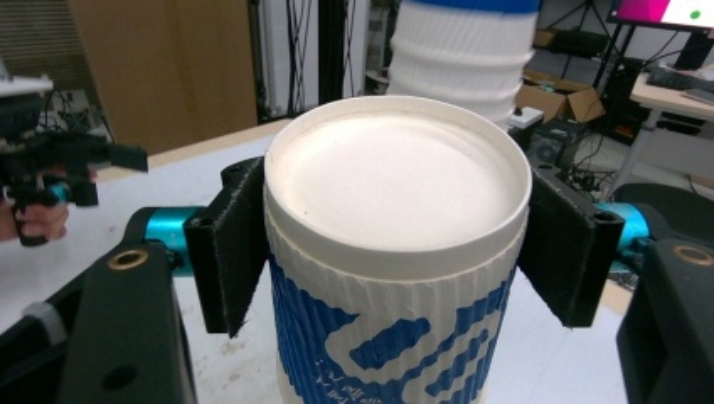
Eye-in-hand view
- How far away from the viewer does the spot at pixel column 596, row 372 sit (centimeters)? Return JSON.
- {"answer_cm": 33.8}
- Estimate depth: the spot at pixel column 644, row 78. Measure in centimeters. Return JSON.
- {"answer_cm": 126.0}
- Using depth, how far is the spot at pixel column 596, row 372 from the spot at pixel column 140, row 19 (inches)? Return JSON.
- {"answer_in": 78.7}
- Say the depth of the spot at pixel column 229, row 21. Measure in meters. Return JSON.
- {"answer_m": 1.839}
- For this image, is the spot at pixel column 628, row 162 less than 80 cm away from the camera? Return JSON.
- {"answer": false}
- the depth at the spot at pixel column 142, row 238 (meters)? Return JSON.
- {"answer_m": 0.079}
